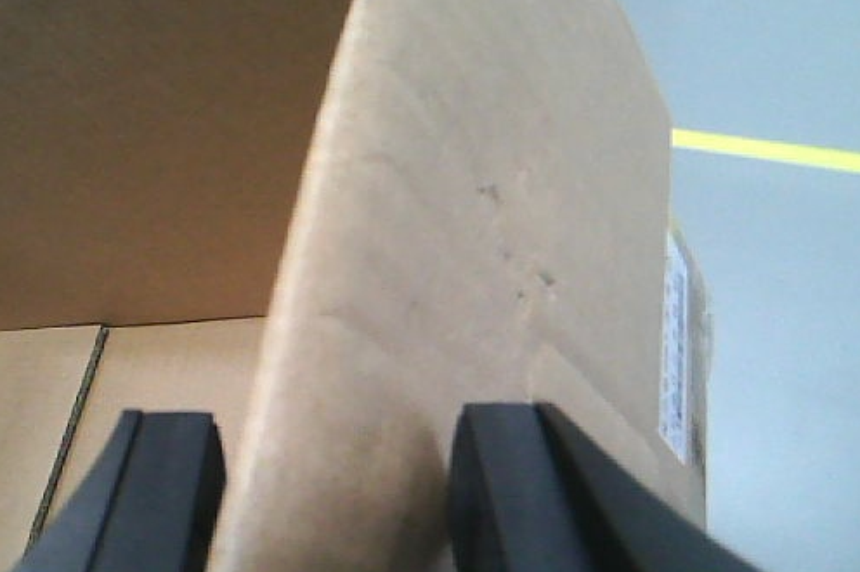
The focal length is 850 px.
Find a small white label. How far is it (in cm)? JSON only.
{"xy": [675, 423], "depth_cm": 22.7}
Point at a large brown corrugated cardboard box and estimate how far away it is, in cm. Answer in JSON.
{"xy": [61, 108], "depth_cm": 25.1}
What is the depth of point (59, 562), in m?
0.081
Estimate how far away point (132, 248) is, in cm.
33.5
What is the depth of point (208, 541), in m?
0.092
